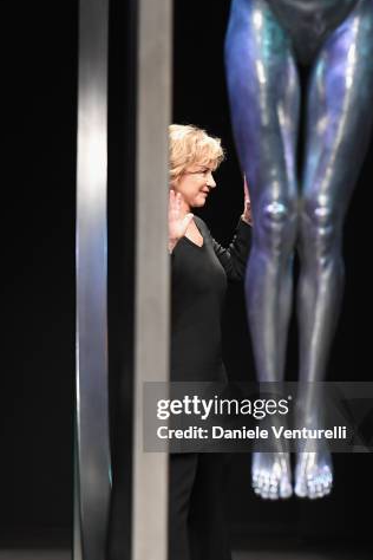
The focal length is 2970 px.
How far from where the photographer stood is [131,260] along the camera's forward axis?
4528 millimetres

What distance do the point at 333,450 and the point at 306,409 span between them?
0.50ft

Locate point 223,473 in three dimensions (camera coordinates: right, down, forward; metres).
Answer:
(0.09, 0.48, 7.35)

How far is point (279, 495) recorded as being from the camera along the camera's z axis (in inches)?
214

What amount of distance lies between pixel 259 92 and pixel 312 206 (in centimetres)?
23

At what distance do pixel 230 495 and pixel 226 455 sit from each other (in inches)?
208

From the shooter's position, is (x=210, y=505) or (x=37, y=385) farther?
(x=37, y=385)

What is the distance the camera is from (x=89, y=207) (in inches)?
224

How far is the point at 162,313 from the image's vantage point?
444 cm

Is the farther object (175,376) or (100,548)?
(175,376)

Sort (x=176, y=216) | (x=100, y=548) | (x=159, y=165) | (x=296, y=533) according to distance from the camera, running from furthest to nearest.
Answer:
(x=296, y=533) > (x=176, y=216) > (x=100, y=548) > (x=159, y=165)

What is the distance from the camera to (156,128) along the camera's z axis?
14.7ft

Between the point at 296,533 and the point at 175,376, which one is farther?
the point at 296,533

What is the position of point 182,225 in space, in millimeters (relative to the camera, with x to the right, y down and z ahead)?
(-9, -118, 6368)

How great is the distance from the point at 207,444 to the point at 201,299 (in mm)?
1736

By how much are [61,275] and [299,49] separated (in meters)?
7.11

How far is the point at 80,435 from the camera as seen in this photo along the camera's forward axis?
5.50 meters

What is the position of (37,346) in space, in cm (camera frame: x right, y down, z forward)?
(-62, 28, 1233)

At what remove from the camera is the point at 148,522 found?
14.6 feet

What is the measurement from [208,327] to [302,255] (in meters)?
1.52

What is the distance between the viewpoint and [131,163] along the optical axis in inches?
179

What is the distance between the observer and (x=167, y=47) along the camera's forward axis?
444 centimetres

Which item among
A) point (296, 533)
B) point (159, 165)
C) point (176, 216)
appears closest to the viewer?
point (159, 165)
